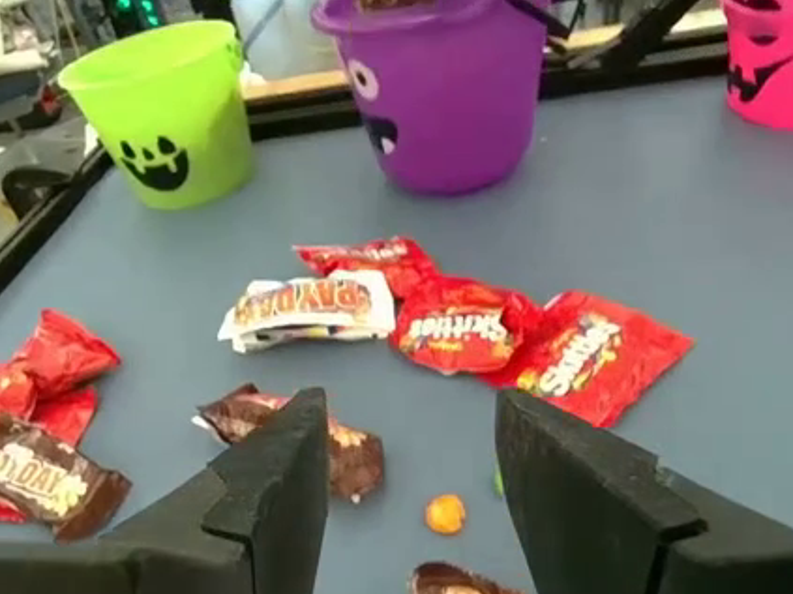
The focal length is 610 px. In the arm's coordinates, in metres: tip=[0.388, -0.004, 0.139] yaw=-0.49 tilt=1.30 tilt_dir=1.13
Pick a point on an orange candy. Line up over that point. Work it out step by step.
Orange candy: at (447, 508)
Going straight down, the gripper lands: below the picture
Gap right in the picture ≈ 0.002 m
Gap up in the picture ≈ 0.079 m
Picture right, in the arm's axes = (cos(yaw), sin(yaw)) = (cos(-0.49), sin(-0.49)) = (0.882, -0.471)
Picture up, in the arm's axes = (-sin(yaw), cos(yaw)) = (0.471, 0.882)
Move = gap right × picture right + gap up × picture up = 0.002 × (0.882, -0.471) + 0.079 × (0.471, 0.882) = (0.039, 0.069) m
New position = tip + move = (0.388, -0.004) + (0.039, 0.069) = (0.427, 0.065) m
Length of the move = √(0.039² + 0.069²) = 0.079 m
Already lined up (within 0.02 m)? 0.079 ≥ 0.02, so no
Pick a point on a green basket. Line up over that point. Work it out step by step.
Green basket: at (150, 87)
Going straight down, the gripper lands: below the picture
Gap right in the picture ≈ -0.166 m
Gap up in the picture ≈ 0.382 m
Picture right, in the arm's axes = (cos(yaw), sin(yaw)) = (cos(-0.49), sin(-0.49)) = (0.882, -0.471)
Picture up, in the arm's axes = (-sin(yaw), cos(yaw)) = (0.471, 0.882)
Move = gap right × picture right + gap up × picture up = -0.166 × (0.882, -0.471) + 0.382 × (0.471, 0.882) = (0.034, 0.415) m
New position = tip + move = (0.388, -0.004) + (0.034, 0.415) = (0.422, 0.411) m
Length of the move = √(0.034² + 0.415²) = 0.416 m
Already lined up (within 0.02 m)? 0.416 ≥ 0.02, so no
